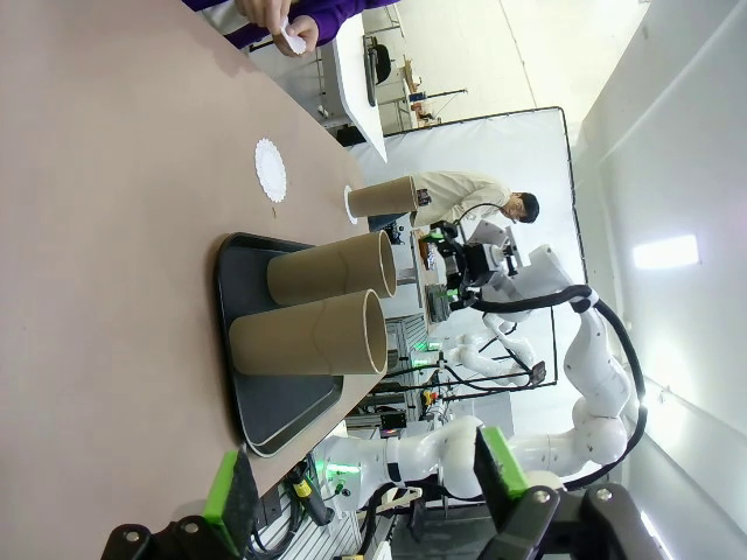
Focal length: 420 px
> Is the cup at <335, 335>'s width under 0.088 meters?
yep
